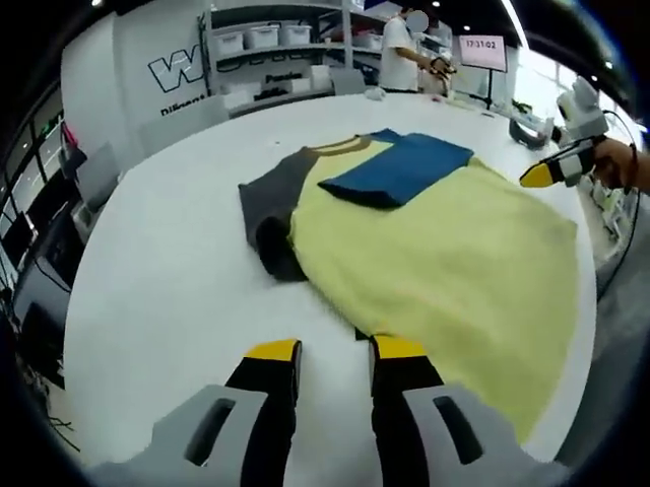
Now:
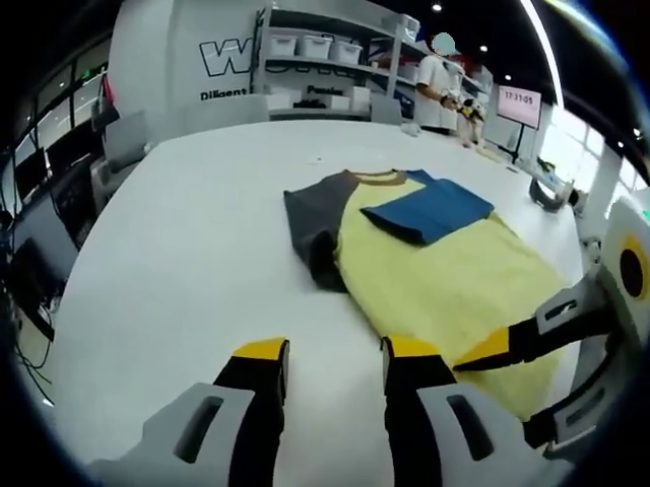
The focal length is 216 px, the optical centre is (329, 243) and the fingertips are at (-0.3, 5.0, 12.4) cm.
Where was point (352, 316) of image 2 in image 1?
[316, 304]
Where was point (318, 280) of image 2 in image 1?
[275, 272]
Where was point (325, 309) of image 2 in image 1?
[287, 303]
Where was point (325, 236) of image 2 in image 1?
[272, 222]
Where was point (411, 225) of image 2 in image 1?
[376, 188]
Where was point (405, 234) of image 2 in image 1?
[371, 200]
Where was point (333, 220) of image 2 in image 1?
[290, 202]
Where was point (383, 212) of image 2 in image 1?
[344, 181]
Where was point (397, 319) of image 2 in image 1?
[371, 296]
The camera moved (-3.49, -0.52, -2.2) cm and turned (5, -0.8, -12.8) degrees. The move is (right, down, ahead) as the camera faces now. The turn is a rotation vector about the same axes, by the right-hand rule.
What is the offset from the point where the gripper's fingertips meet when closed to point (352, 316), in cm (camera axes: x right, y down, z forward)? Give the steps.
Same point in image 1: (316, 304)
Lens distortion: small
Corrected for the turn = (316, 304) rotated by (-5, 0.8, 12.8) degrees = (303, 320)
Shift in x = 303 - 352 = -49 px
Pixels from centre = 303 - 329 = -26 px
Depth = (focal length * move right - pixels from centre * move ahead) / shift = (216 * (-3.49) - (-26) * (-2.2)) / (-49) = (-753.84 - 57.2) / (-49) = -811.04 / (-49) = 16.6 cm
Right of the camera: about 1.8 cm
Down from the camera: about 5.8 cm
Offset = (right, down, depth) - fingertips = (1.8, 5.8, 16.6) - (-0.3, 5.0, 12.4) = (2.1, 0.8, 4.2) cm
Between the fingers? no
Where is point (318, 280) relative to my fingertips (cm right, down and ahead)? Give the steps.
Same point in image 1: (275, 272)
Lens distortion: small
Corrected for the turn = (275, 272) rotated by (-5, 0.8, 12.8) degrees = (270, 279)
Shift in x = 270 - 318 = -48 px
Pixels from centre = 270 - 329 = -59 px
Depth = (focal length * move right - pixels from centre * move ahead) / shift = (216 * (-3.49) - (-59) * (-2.2)) / (-48) = (-753.84 - 129.8) / (-48) = -883.64 / (-48) = 18.4 cm
Right of the camera = (x - centre x) * depth / focal length = (318 - 329) * 18.4 / 216 = -0.9 cm
Down from the camera = (y - centre y) * depth / focal length = (280 - 243) * 18.4 / 216 = 3.2 cm
Offset = (right, down, depth) - fingertips = (-0.9, 3.2, 18.4) - (-0.3, 5.0, 12.4) = (-0.6, -1.8, 6.0) cm
Between the fingers? no
